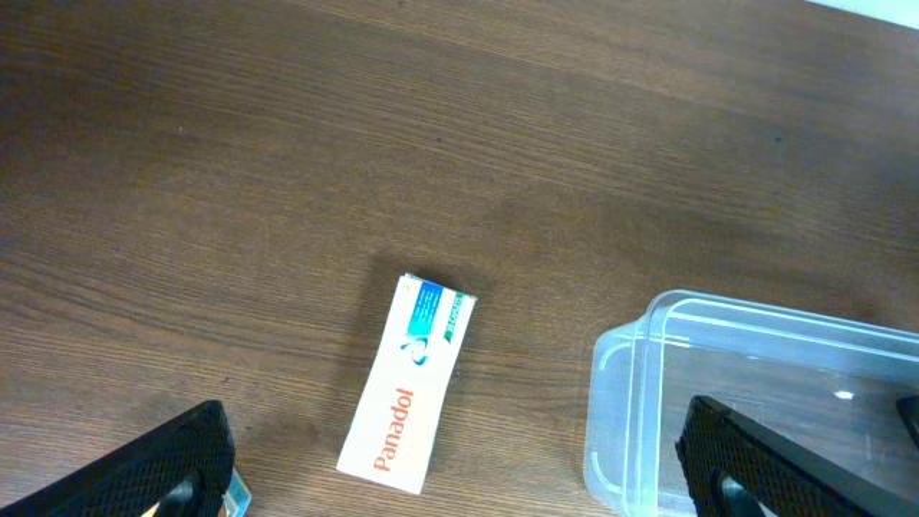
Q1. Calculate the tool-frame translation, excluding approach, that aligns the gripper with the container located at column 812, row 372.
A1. Move 10.5 inches right and 6.3 inches down.

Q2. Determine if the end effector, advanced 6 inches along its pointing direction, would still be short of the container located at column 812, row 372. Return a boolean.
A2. true

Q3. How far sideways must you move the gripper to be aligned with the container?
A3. Roughly 10.5 inches right.

